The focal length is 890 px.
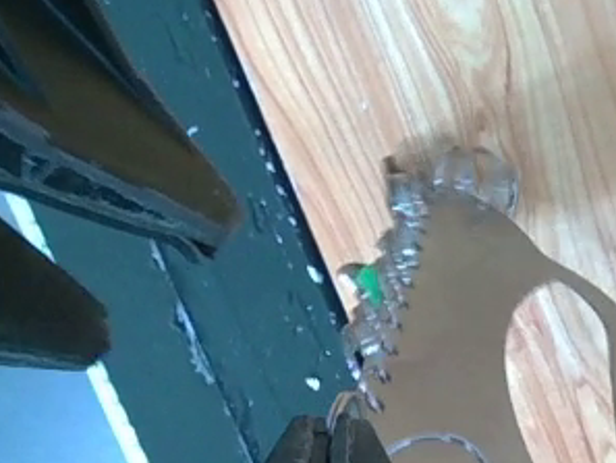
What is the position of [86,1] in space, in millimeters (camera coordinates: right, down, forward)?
(-32, -33, 133)

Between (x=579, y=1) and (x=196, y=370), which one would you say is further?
(x=196, y=370)

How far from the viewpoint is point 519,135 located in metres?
0.286

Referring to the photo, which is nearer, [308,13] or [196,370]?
[308,13]

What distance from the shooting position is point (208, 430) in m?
0.367

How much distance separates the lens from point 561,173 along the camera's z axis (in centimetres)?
28.2

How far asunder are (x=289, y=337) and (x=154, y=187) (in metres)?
0.224

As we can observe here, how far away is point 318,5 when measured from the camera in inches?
12.16

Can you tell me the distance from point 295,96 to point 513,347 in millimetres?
116

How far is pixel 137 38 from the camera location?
1.129ft

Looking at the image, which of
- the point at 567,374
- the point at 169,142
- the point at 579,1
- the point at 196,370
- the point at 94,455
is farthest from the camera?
the point at 94,455

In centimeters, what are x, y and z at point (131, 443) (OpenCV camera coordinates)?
(-7.8, 9.5, 39.2)

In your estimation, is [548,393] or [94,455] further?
[94,455]

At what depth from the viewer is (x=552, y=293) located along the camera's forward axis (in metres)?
0.292

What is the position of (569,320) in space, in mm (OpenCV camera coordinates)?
(87, 30, 291)

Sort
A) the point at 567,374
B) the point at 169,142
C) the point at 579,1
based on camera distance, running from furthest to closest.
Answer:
the point at 567,374
the point at 579,1
the point at 169,142

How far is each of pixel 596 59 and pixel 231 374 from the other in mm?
182

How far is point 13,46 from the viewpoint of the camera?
114 millimetres

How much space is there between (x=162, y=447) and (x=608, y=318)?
0.199 metres

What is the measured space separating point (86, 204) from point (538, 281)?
8.10 inches

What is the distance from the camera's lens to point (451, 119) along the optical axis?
0.969 ft

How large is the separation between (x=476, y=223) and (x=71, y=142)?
0.657 ft

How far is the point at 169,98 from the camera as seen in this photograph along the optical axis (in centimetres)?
34.4
